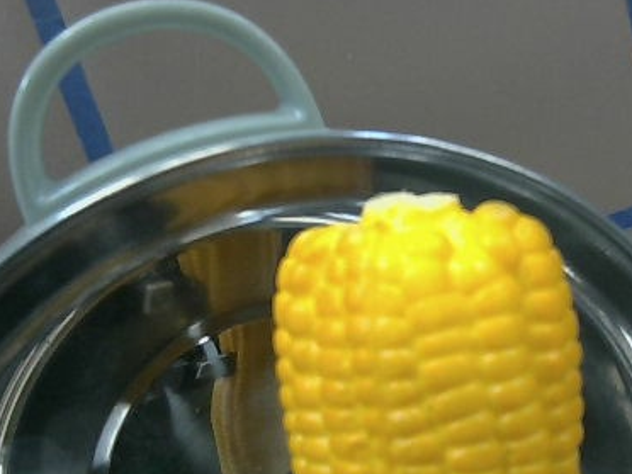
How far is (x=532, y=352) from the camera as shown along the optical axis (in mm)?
116

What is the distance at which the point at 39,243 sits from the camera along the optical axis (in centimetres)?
17.1

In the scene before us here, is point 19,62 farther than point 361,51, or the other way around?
point 361,51

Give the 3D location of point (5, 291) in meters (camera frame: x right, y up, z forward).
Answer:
(-0.066, -0.012, 0.174)

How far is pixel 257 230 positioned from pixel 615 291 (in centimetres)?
9.9

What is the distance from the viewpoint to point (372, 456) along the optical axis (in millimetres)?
118

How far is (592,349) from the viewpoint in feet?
0.742

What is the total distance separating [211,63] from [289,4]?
0.039 m

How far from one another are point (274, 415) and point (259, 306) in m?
0.046

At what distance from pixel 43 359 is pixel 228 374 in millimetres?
64

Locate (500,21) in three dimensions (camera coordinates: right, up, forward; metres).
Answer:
(0.078, 0.091, 0.332)

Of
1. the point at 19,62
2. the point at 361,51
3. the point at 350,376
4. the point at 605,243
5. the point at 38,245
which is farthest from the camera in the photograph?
the point at 361,51

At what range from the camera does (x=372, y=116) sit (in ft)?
1.055

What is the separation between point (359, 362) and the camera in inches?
4.57

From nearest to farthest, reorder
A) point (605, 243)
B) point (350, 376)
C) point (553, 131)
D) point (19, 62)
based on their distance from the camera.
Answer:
point (350, 376) → point (605, 243) → point (19, 62) → point (553, 131)

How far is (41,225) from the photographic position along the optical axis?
0.171 meters

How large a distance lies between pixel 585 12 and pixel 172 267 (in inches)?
9.10

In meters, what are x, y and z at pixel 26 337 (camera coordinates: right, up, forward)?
(-0.067, -0.024, 0.188)

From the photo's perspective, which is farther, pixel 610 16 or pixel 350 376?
pixel 610 16

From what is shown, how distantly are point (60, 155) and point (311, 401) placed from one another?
0.671 ft

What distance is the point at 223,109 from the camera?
0.309m

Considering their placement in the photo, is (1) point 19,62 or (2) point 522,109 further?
(2) point 522,109

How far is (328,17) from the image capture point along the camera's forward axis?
0.315 m
